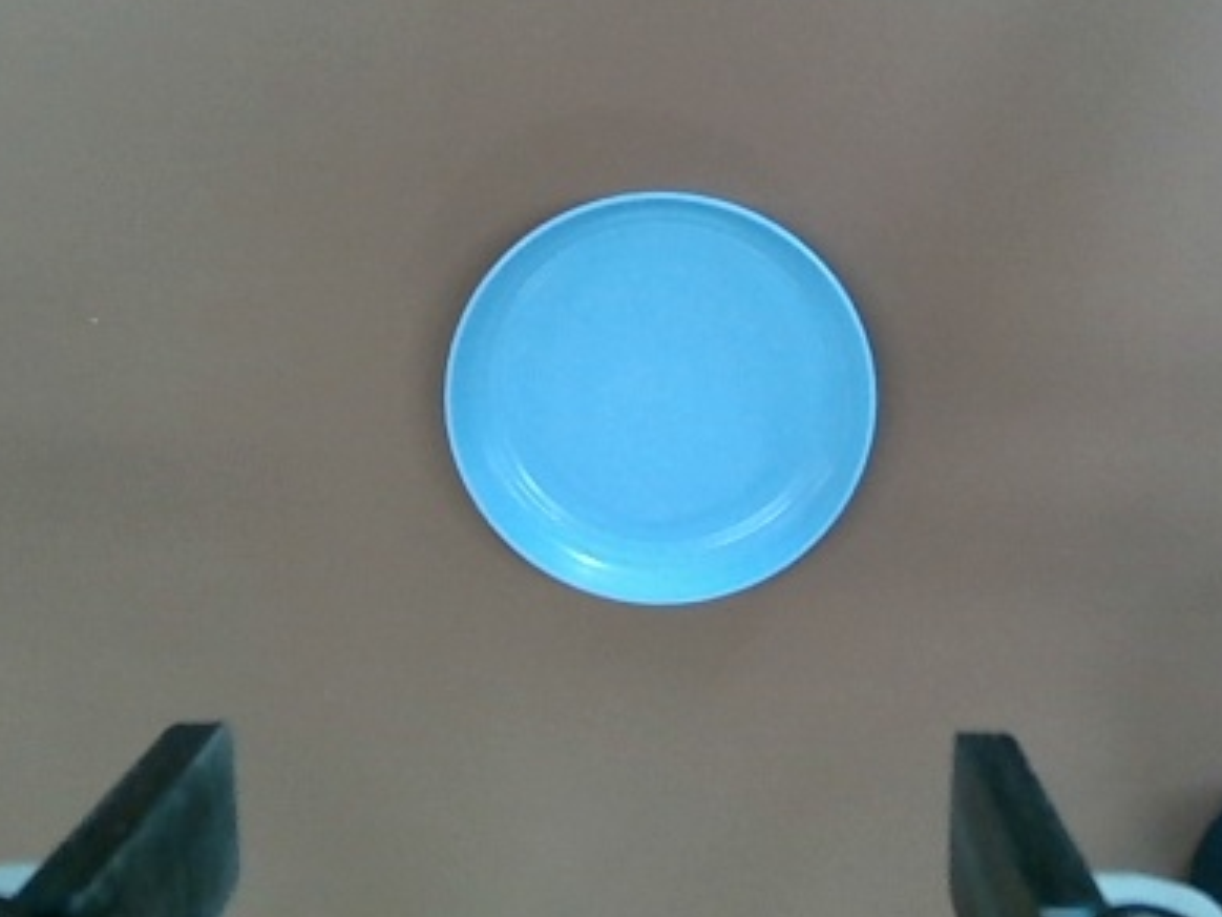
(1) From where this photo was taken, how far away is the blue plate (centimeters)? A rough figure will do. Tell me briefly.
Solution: Estimated at 58 cm.
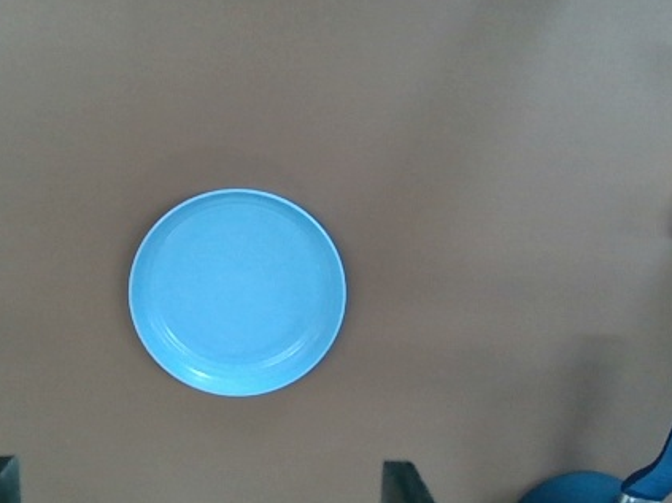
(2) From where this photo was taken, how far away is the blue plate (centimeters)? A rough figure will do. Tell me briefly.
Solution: Estimated at 58 cm.
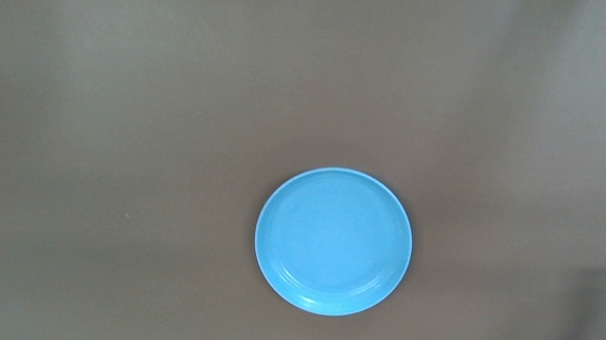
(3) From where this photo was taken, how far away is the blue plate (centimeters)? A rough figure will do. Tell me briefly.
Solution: Estimated at 54 cm.
